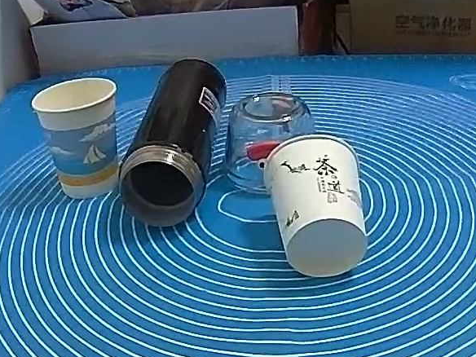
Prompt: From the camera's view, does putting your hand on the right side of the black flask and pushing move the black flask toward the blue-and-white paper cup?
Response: yes

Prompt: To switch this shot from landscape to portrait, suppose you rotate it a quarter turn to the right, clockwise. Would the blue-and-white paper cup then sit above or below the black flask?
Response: above

